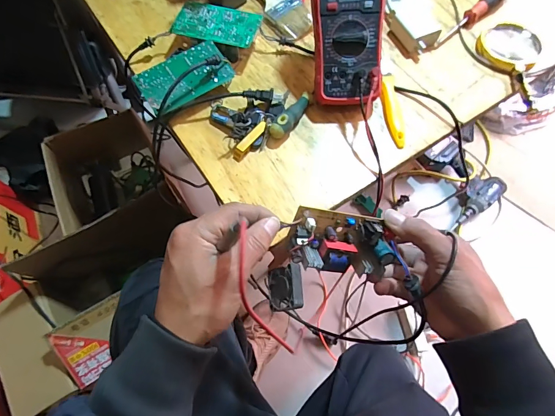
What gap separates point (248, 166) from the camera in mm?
466

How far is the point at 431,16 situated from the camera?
0.542 meters

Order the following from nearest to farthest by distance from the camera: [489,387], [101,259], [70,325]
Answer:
[489,387] < [70,325] < [101,259]

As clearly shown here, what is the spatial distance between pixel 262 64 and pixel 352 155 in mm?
202

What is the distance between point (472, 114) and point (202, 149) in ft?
1.222

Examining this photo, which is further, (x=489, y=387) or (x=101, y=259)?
(x=101, y=259)

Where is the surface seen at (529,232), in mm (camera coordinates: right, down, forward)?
(750, 74, 1066)

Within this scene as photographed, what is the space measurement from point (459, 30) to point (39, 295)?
2.795ft

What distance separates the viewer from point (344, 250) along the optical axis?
1.078ft

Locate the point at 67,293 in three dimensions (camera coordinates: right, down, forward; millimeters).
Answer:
(-457, 186, 760)

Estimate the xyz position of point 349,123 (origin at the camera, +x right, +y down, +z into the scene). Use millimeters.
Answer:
(99, -115, 491)

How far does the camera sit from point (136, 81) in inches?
18.82

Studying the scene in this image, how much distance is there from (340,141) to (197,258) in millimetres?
288

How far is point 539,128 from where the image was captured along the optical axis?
3.662 feet

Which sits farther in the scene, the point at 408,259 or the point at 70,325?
the point at 70,325

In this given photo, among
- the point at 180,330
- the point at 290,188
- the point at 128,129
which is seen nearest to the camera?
the point at 180,330

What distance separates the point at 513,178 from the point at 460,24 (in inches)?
27.15

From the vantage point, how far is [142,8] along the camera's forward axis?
59.3 centimetres

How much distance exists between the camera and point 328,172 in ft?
1.522

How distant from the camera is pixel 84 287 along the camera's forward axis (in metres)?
0.794

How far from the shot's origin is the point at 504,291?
110.1 centimetres

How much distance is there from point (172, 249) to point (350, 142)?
0.298 m
